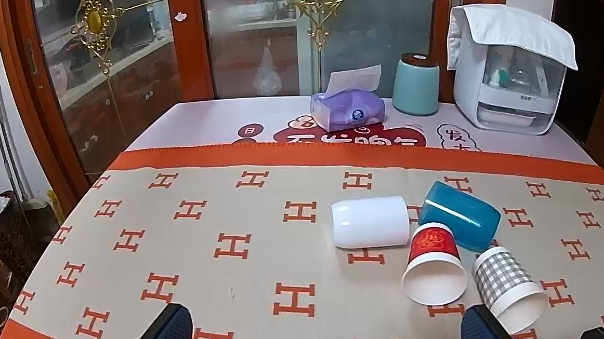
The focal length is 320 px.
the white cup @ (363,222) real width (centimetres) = 6
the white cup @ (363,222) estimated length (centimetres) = 9
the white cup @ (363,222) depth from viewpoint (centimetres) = 38
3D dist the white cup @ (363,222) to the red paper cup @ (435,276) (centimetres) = 11
